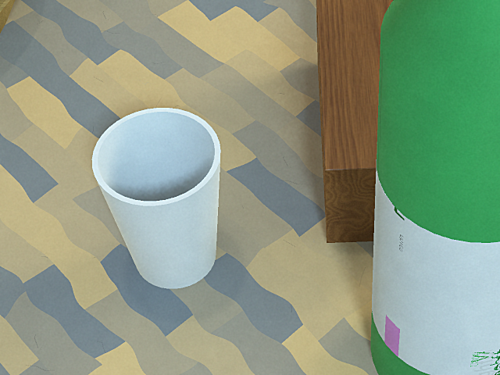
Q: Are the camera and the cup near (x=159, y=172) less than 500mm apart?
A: no
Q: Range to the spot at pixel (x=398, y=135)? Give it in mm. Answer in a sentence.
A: I'd say 467mm.
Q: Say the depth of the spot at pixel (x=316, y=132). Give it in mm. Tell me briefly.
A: 741mm.
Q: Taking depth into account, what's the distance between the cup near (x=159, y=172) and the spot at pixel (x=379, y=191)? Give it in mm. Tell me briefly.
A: 186mm or so.
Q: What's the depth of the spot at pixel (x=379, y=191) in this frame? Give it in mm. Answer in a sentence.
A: It's 517mm away.
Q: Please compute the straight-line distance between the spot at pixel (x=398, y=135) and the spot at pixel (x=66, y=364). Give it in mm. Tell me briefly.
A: Just about 268mm.
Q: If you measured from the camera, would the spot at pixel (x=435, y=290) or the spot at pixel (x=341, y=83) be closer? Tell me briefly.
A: the spot at pixel (x=435, y=290)
